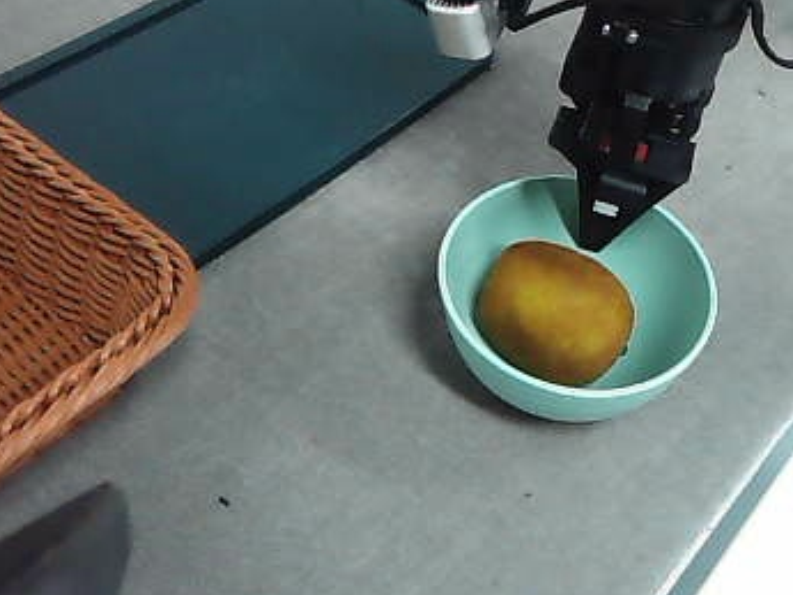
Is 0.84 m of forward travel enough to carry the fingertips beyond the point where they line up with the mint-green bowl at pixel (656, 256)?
Yes
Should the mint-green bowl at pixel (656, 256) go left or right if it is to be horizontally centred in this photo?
left
